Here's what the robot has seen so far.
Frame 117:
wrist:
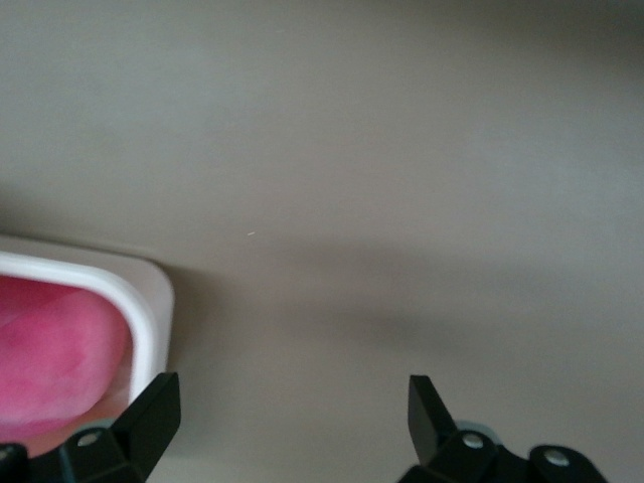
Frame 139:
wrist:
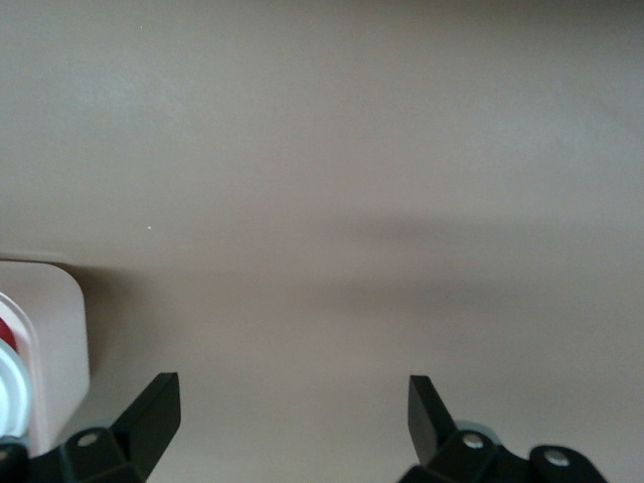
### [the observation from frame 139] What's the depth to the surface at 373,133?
The camera is 45.7 centimetres from the surface at 373,133.

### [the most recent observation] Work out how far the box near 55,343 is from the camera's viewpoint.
38.7 centimetres.

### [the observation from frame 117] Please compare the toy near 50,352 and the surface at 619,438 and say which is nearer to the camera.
I'd say the toy near 50,352.

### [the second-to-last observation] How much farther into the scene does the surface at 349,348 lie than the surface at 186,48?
7.1 centimetres farther.

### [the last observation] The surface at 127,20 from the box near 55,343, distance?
roughly 34.6 centimetres

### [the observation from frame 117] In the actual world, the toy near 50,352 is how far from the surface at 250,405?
I get 22.8 centimetres.

